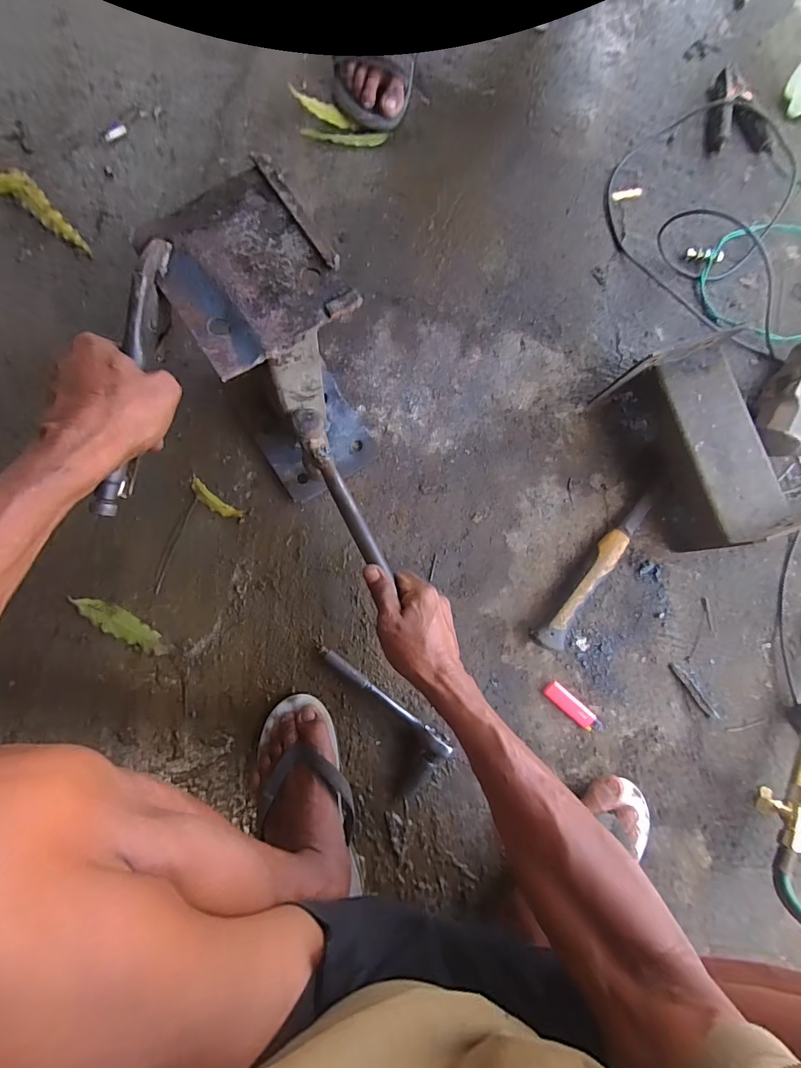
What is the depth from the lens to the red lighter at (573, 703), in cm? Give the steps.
Opposite edges: (546, 685), (594, 727)
Actual size across the view ≈ 8.0 cm
Apparent size = √((594 - 546)² + (727 - 685)²) = 64 px
Focal length ≈ 450 px
Depth = focal length × actual size / apparent size = 450 × 8.0 / 64 = 56.2 cm
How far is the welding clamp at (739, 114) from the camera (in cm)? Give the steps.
Opposite edges: (720, 71), (720, 151)
Actual size across the view ≈ 12.2 cm
Apparent size = 151 - 71 = 80 px
Depth = focal length × actual size / apparent size = 450 × 12.2 / 80 = 68.6 cm
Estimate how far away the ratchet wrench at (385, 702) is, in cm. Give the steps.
Opposite edges: (321, 647), (450, 758)
Actual size across the view ≈ 20.0 cm
Apparent size = √((450 - 321)² + (758 - 647)²) = 170 px
Depth = focal length × actual size / apparent size = 450 × 20.0 / 170 = 52.9 cm
